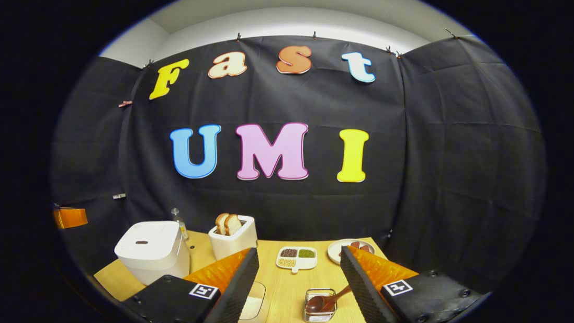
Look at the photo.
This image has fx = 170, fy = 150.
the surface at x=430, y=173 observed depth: 642 mm
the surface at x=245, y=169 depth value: 834 mm
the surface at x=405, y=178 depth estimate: 823 mm
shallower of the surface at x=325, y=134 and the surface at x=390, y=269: the surface at x=390, y=269
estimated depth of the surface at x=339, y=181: 851 mm
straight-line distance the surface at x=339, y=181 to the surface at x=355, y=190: 116 mm
